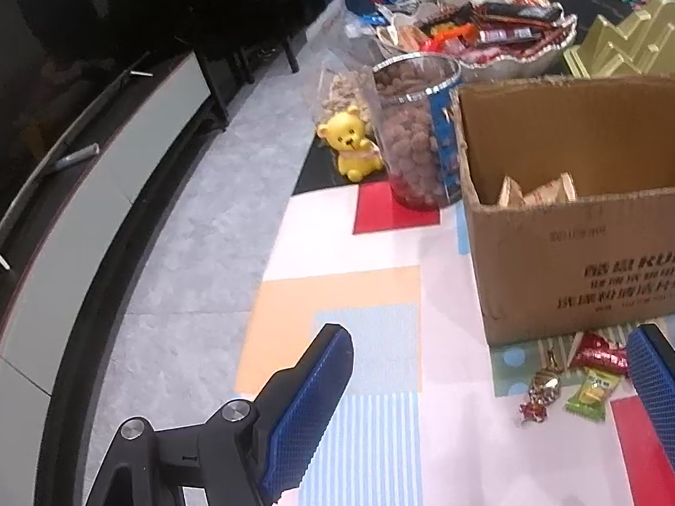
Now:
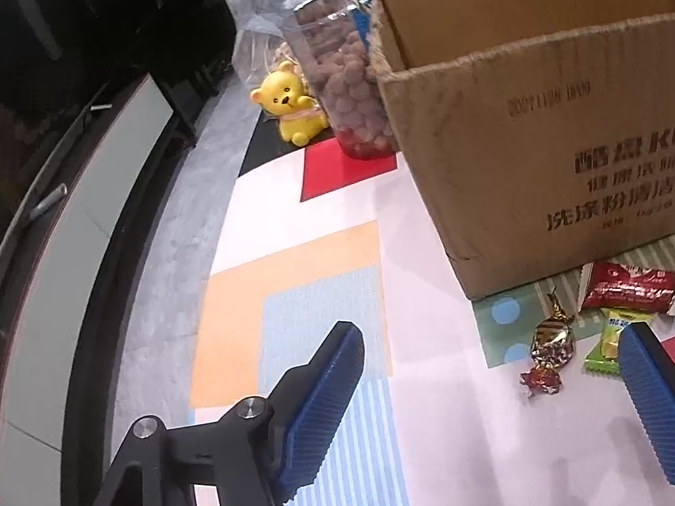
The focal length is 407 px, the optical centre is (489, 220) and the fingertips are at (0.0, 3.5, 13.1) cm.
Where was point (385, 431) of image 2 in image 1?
[410, 432]
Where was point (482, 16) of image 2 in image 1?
[537, 128]
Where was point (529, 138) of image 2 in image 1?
[558, 255]
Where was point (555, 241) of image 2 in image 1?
[560, 315]
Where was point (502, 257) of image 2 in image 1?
[520, 320]
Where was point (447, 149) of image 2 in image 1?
[503, 253]
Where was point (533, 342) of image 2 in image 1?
[531, 383]
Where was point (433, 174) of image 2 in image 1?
[489, 265]
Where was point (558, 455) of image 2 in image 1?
[541, 468]
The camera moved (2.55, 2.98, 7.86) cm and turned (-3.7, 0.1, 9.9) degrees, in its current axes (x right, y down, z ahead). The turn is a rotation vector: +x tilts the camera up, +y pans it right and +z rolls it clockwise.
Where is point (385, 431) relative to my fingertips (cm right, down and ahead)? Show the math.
Same point in image 1: (410, 432)
Lens distortion: too large to triangulate
Depth ≈ 20.0 cm
Right of the camera ≈ -5.9 cm
Down from the camera ≈ 11.8 cm
Offset = (right, down, depth) − fingertips = (-5.9, 11.8, 20.0) − (0.0, 3.5, 13.1) = (-5.9, 8.3, 6.9) cm
If I closed now, would that point be between the fingertips? no
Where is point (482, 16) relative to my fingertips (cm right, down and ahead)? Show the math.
Same point in image 1: (537, 128)
Lens distortion: too large to triangulate
Depth ≈ 24.9 cm
Right of the camera ≈ -0.5 cm
Down from the camera ≈ -13.7 cm
Offset = (right, down, depth) − fingertips = (-0.5, -13.7, 24.9) − (0.0, 3.5, 13.1) = (-0.5, -17.2, 11.8) cm
If I closed now, would that point be between the fingertips? no
